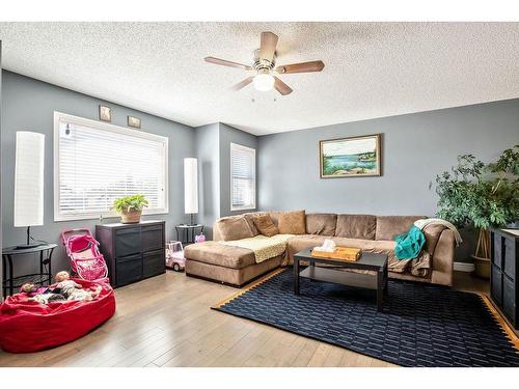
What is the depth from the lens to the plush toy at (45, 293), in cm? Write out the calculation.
Edge pixels: (20, 290), (65, 297)
True size across the view ~ 40.3 cm
Size in the image = sqrt((65 - 20)**2 + (297 - 290)**2) = 46 px
Focal length ~ 240 px
Distance from the camera = focal length * true size / size in the image = 240 * 40.3 / 46 = 210.3 cm
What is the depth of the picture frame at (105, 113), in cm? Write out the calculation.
Edge pixels: (105, 105), (105, 121)
True size across the view ~ 22.4 cm
Size in the image = 121 - 105 = 16 px
Distance from the camera = focal length * true size / size in the image = 240 * 22.4 / 16 = 336.0 cm
